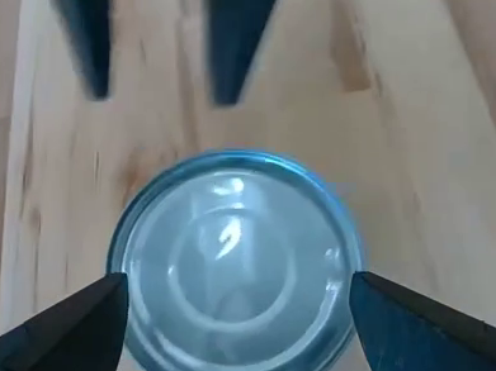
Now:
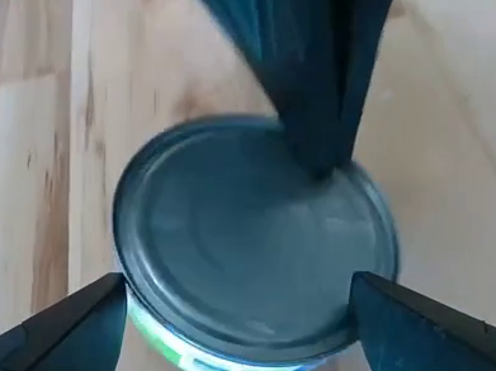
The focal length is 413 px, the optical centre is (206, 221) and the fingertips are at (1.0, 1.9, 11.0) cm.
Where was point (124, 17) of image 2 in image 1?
[72, 55]
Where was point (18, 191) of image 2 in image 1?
out of view
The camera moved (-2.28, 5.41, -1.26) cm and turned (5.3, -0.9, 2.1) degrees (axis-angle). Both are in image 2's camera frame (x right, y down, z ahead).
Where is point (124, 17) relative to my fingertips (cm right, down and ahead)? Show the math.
Same point in image 1: (72, 55)
Lens distortion: small
Corrected for the turn = (72, 55) rotated by (-5.3, 0.9, -2.1) degrees = (78, 103)
Parallax in y = 103 - 17 = 86 px
Pixels from centre = 103 - 221 = -118 px
Depth = (focal length * move down - pixels from centre * move ahead) / parallax = (413 * 5.41 - (-118) * (-1.26)) / 86 = (2234.33 - 148.68) / 86 = 2085.65 / 86 = 24.3 cm
Right of the camera: about -4.9 cm
Down from the camera: about -12.1 cm
From the fingertips = (right, down, depth) - fingertips = (-4.9, -12.1, 24.3) - (1.0, 1.9, 11.0) = (-5.9, -14.0, 13.3) cm
Would closing now pinch that exact spot? no
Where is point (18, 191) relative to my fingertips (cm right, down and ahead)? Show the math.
Same point in image 1: out of view, so can't triangulate
Depth by eye: about 19.7 cm
Right of the camera = (x - centre x) * depth / focal length = (18 - 206) * 19.7 / 413 = -9.0 cm
Down from the camera = (y - centre y) * depth / focal length = (191 - 221) * 19.7 / 413 = -1.4 cm
From the fingertips = (right, down, depth) - fingertips = (-9.0, -1.4, 19.7) - (1.0, 1.9, 11.0) = (-10.0, -3.3, 8.7) cm
Would closing now pinch that exact spot? no
